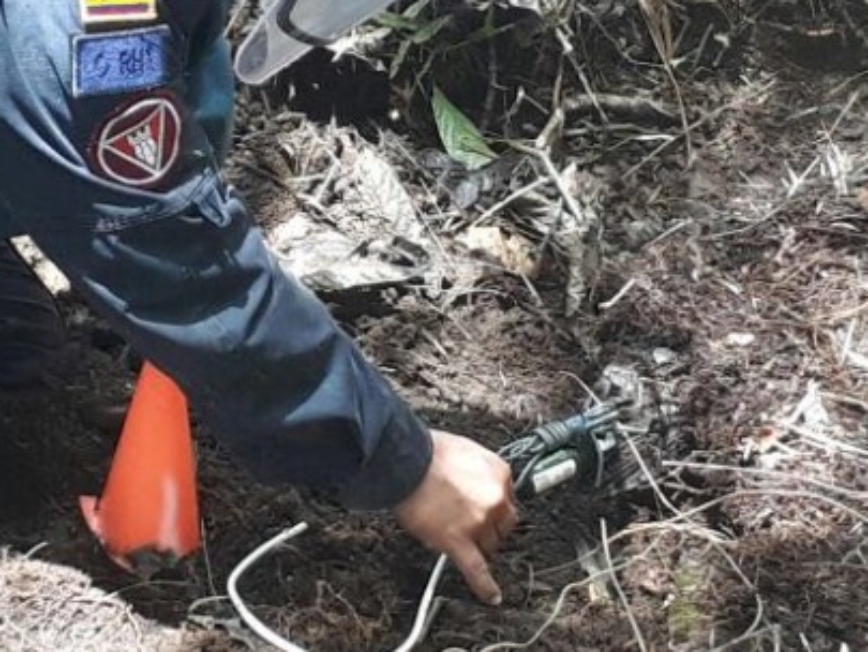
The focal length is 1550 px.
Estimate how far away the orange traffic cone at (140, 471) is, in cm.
221.9
